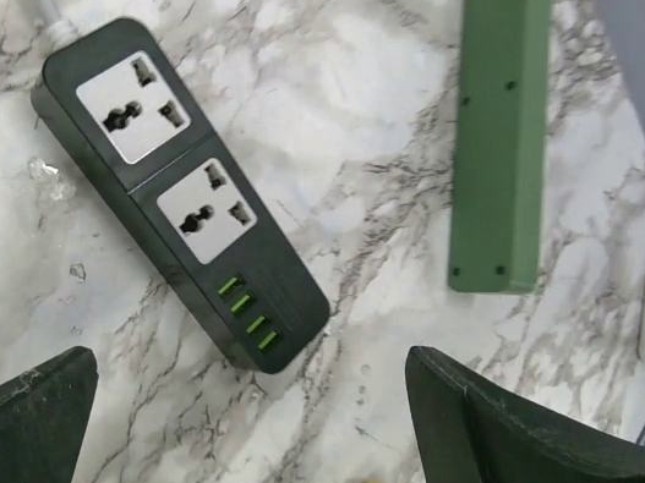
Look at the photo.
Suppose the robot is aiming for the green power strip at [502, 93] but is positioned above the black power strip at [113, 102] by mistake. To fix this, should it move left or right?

right

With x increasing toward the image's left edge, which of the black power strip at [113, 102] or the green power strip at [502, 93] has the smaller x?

the green power strip

